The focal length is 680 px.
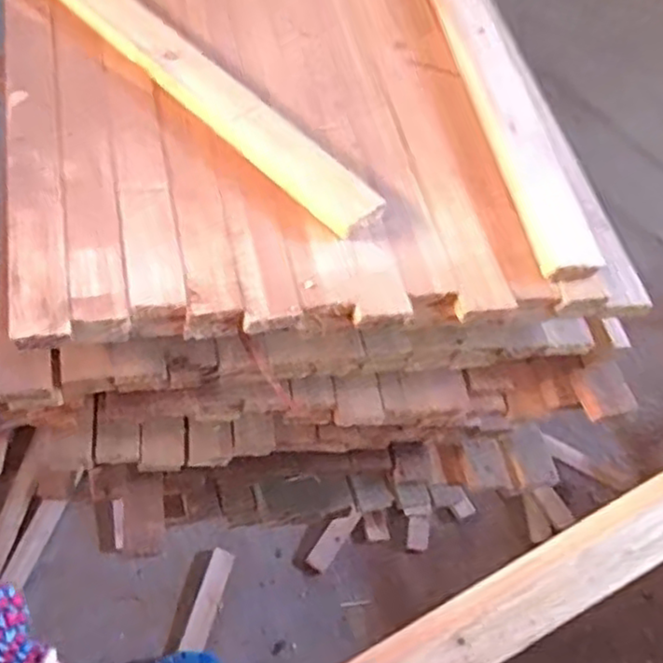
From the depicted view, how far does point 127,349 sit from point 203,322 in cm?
7.5

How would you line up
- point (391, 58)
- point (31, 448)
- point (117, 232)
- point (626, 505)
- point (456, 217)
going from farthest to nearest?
point (31, 448) > point (391, 58) > point (456, 217) > point (117, 232) > point (626, 505)

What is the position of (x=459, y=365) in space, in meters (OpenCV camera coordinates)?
(0.108, 0.030, 0.632)

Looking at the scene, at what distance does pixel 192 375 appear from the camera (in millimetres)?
551

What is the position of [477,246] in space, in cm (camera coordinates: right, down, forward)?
(11.1, -6.8, 57.4)

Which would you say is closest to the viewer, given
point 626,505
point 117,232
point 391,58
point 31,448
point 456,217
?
point 626,505

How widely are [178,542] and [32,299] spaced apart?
40.15 inches

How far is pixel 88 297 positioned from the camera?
466 mm

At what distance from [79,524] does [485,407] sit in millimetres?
969

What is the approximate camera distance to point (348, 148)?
0.599 meters

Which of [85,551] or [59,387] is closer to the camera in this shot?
[59,387]

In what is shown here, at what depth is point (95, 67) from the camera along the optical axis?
579mm

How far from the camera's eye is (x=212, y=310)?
0.487 meters

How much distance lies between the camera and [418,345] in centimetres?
59.7

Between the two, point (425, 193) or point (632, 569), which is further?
point (425, 193)

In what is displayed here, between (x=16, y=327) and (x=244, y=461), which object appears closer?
(x=16, y=327)

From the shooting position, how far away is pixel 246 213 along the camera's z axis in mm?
537

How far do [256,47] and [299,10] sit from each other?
0.068 m

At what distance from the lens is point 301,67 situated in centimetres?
64.2

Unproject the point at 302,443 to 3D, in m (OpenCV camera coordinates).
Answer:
(-0.033, 0.114, 0.698)

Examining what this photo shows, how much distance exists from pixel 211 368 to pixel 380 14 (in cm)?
39.7

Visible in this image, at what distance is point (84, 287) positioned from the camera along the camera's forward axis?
0.469m

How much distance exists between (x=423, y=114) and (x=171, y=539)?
1.032m
